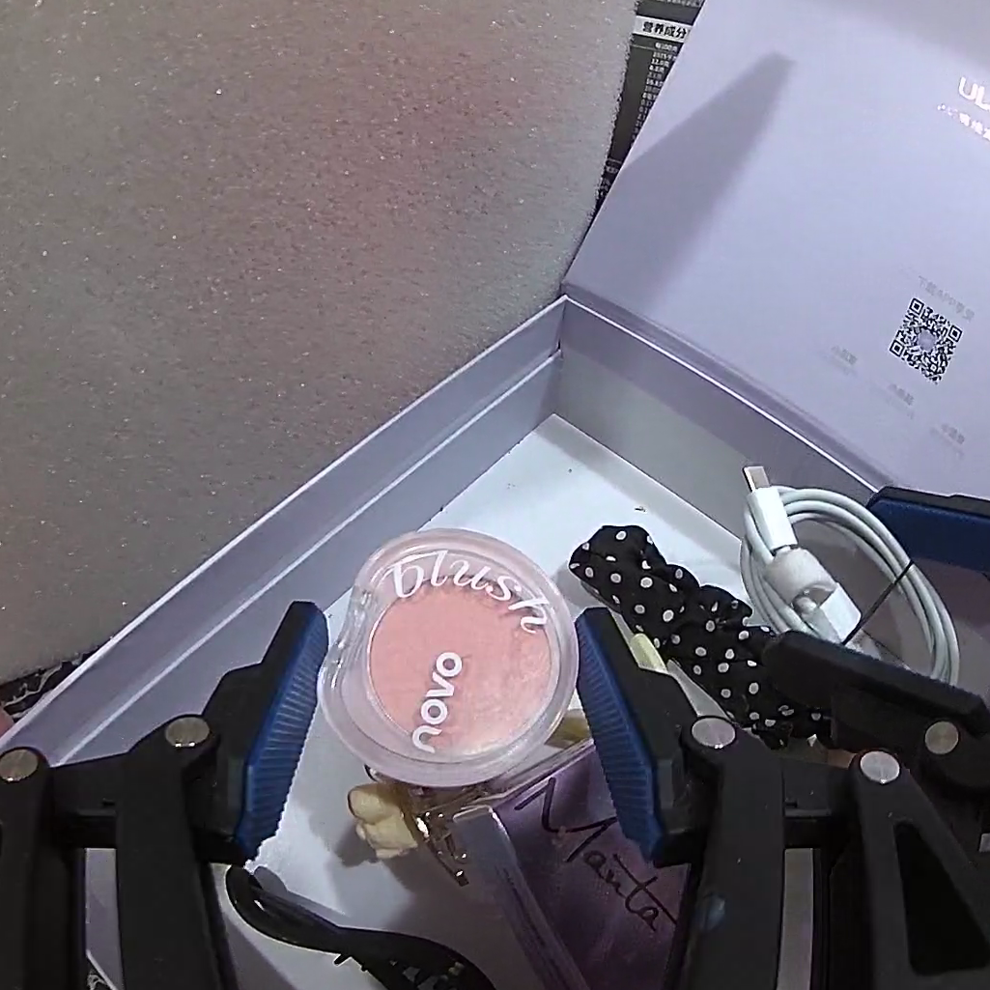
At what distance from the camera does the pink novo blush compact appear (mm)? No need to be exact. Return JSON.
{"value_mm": 111}
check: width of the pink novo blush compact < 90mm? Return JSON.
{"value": true}
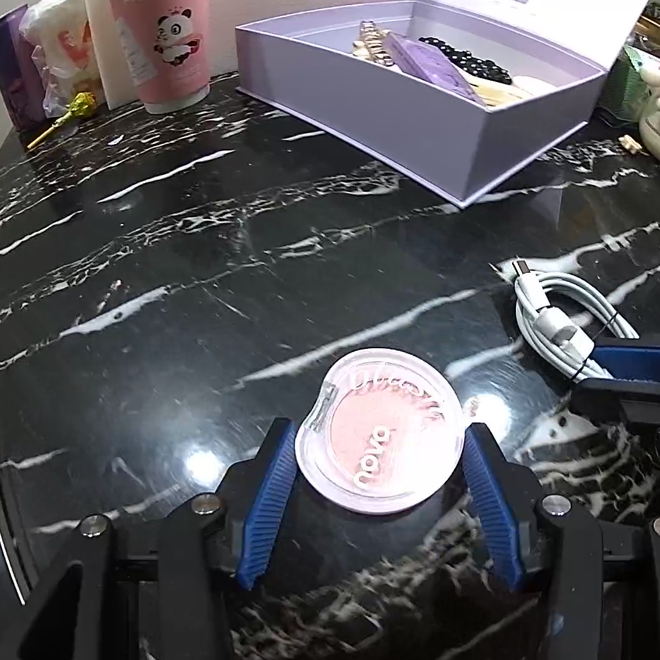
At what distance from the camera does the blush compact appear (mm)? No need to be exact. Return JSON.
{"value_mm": 119}
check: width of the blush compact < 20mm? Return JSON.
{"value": false}
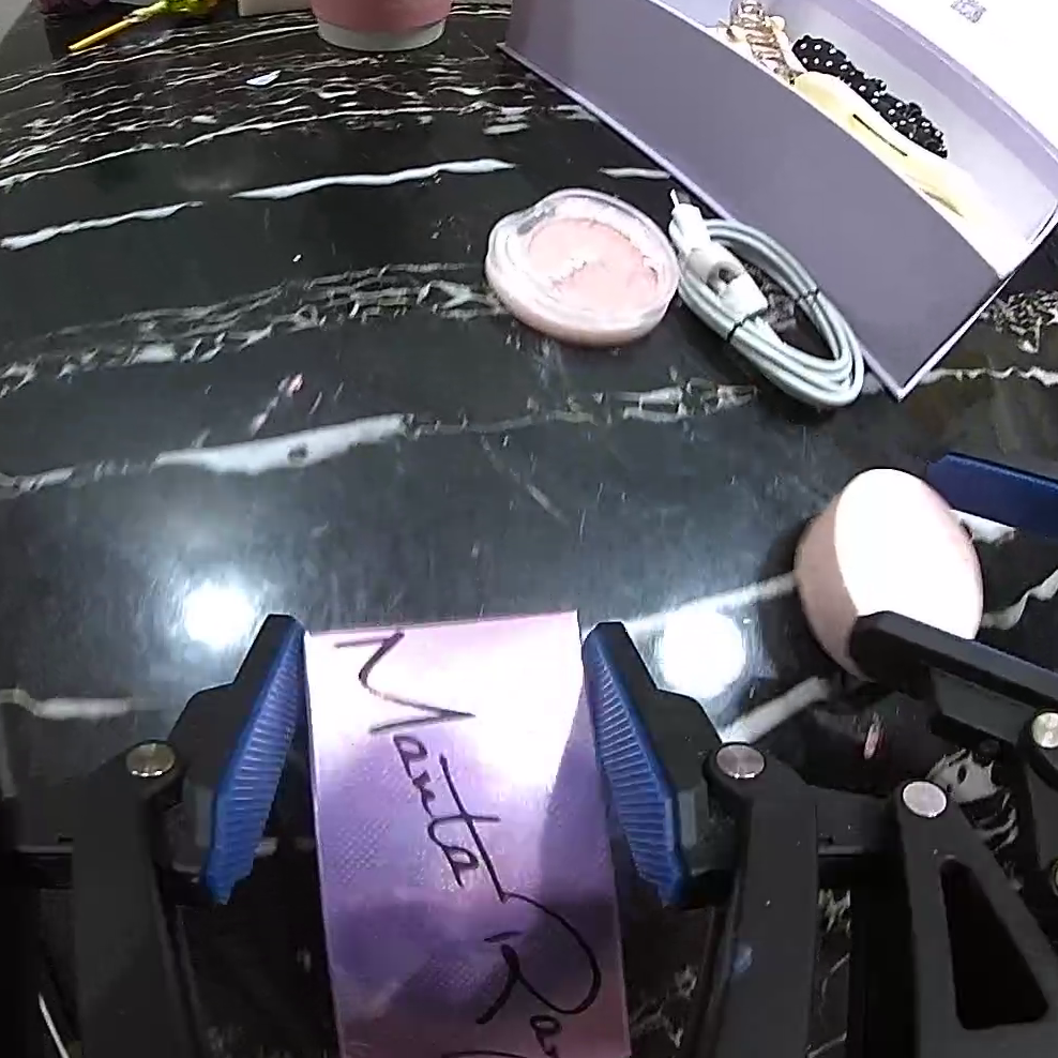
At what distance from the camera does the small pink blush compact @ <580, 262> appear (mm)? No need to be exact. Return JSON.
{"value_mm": 173}
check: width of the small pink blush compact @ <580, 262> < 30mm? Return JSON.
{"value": false}
